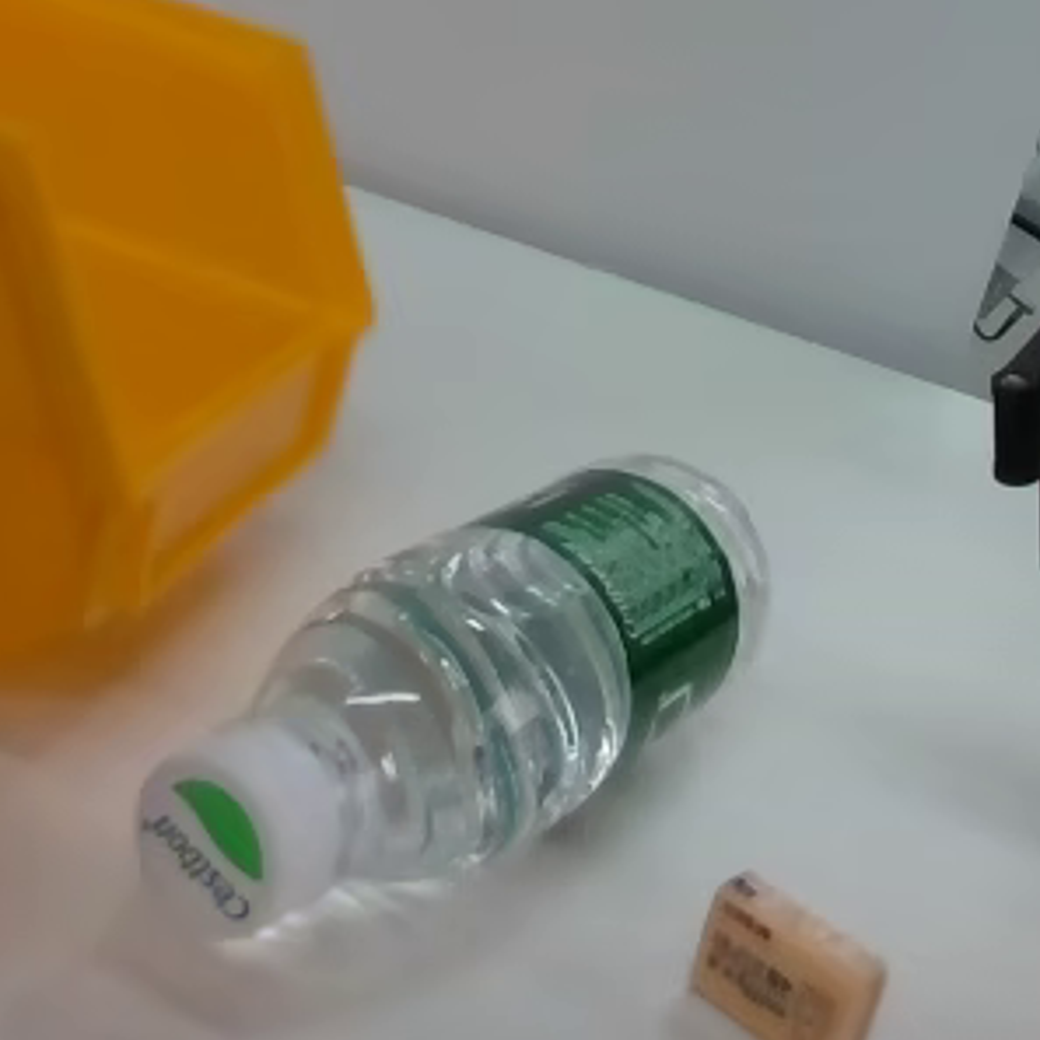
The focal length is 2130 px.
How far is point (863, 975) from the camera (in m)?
0.376
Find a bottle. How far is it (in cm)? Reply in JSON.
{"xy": [488, 719], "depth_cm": 39.7}
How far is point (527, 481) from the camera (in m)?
0.605
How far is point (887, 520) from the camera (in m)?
0.651
